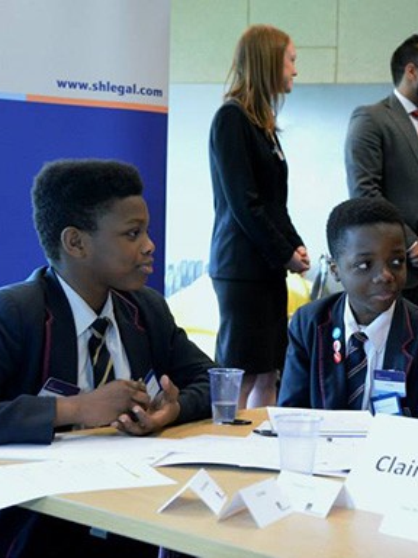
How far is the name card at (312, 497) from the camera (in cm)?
145.9
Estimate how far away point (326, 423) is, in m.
2.01
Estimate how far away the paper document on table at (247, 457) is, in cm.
176.9
